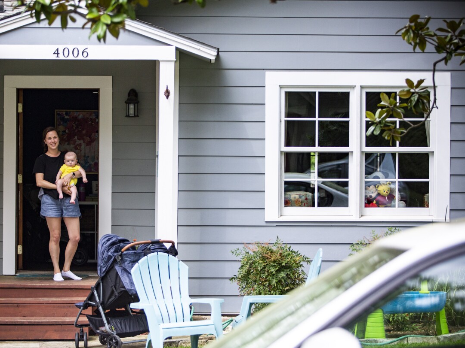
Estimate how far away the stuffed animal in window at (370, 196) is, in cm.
1465.6
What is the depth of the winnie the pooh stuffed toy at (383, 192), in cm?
1466.4
